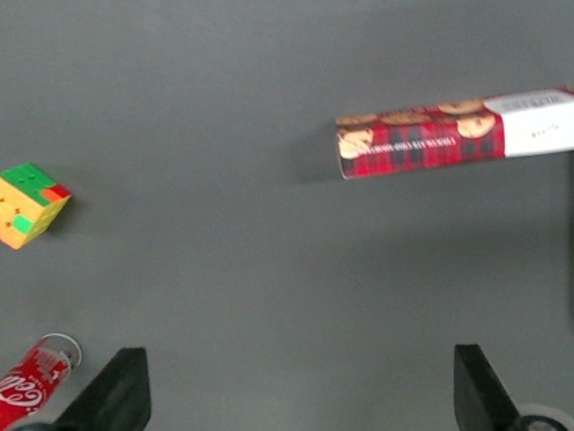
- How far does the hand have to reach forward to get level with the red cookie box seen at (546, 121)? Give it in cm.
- 30.1 centimeters
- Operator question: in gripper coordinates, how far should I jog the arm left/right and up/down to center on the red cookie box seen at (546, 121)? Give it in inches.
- 7.7 inches right, 2.1 inches up
